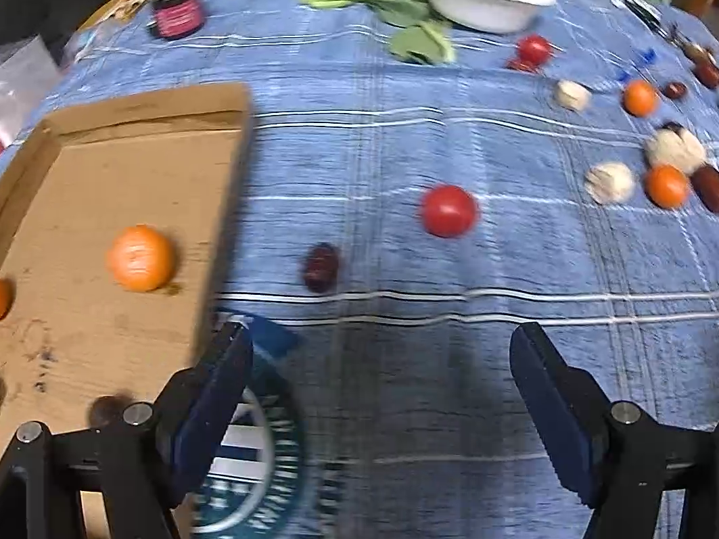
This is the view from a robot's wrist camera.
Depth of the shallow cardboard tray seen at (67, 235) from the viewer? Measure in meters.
0.229 m.
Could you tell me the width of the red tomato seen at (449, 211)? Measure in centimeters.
3.5 cm.
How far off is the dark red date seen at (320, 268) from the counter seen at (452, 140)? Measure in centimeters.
13.8 cm.
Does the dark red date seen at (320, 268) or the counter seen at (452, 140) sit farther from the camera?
The counter.
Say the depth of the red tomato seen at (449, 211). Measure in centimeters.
22.6 cm.
